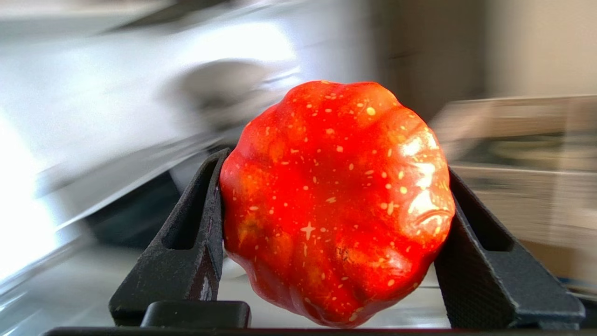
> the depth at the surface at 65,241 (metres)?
0.552 m
